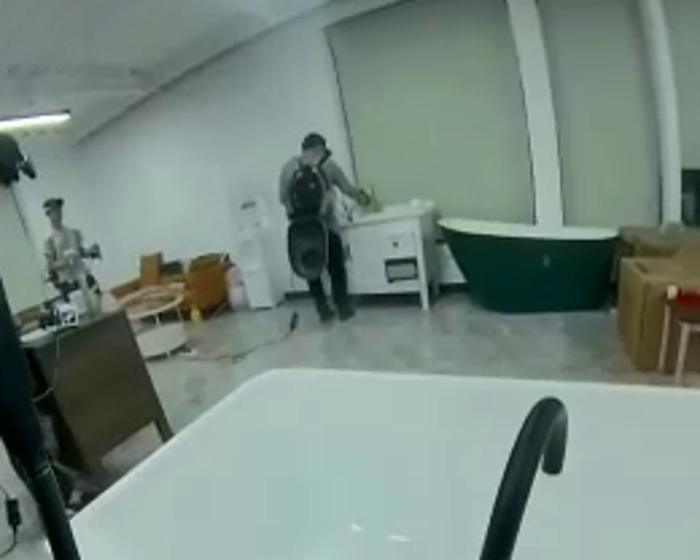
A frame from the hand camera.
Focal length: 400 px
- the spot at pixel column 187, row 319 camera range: 4.26 m
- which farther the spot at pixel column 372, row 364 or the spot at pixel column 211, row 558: the spot at pixel column 372, row 364
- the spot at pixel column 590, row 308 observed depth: 2.82 m
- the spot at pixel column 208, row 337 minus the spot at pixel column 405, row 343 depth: 0.88 m
